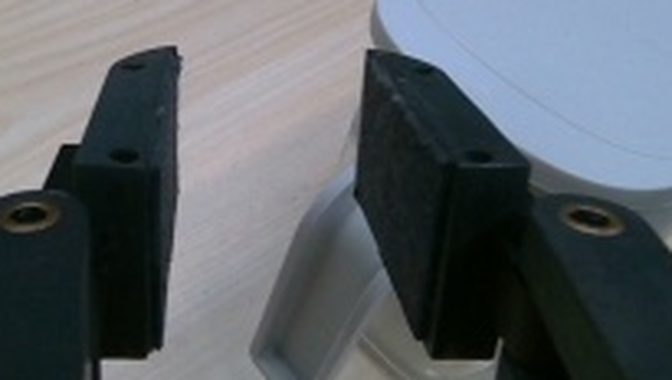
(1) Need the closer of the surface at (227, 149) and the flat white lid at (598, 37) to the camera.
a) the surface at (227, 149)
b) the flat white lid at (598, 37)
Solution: b
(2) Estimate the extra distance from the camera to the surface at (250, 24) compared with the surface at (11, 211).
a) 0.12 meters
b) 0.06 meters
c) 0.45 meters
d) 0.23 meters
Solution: d
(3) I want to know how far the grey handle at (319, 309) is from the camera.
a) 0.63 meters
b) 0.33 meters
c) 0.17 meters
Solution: c
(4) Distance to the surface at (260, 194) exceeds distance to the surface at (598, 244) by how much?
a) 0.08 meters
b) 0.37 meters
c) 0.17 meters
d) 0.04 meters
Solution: c
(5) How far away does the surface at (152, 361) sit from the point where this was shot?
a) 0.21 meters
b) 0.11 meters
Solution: a
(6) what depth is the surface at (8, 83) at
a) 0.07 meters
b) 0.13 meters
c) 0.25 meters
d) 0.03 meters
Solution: c
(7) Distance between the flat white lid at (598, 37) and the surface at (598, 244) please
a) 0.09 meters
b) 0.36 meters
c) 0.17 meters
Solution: a
